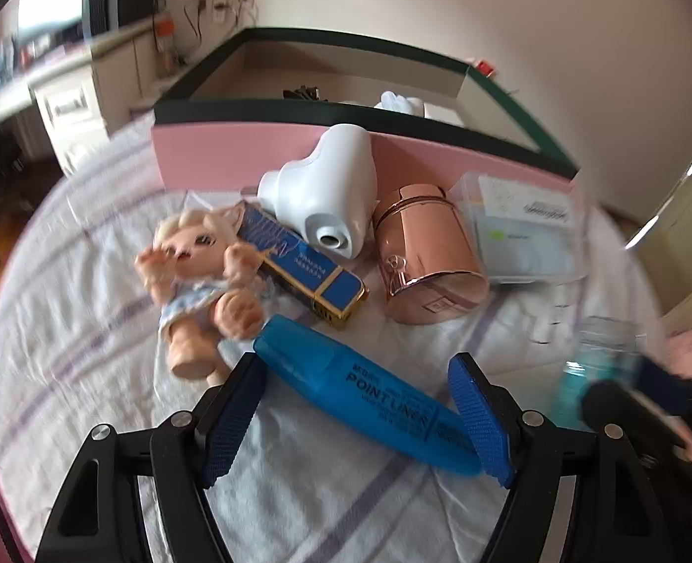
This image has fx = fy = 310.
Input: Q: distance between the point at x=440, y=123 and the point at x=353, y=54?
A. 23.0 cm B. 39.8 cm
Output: A
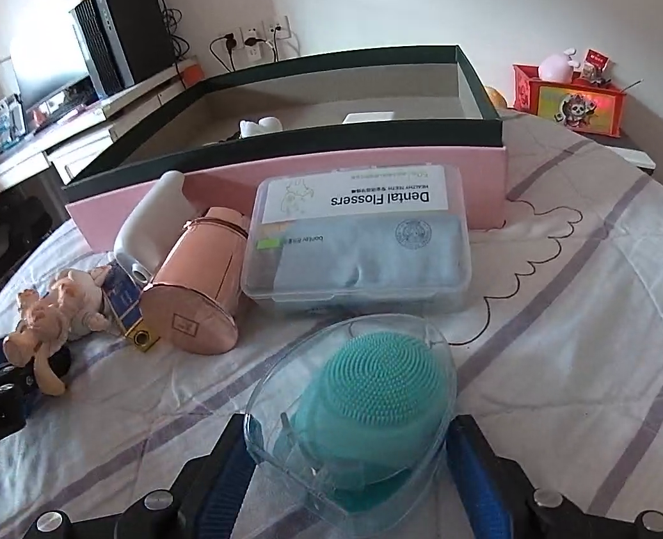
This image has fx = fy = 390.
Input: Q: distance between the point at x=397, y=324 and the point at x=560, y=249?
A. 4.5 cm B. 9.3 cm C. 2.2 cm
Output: B
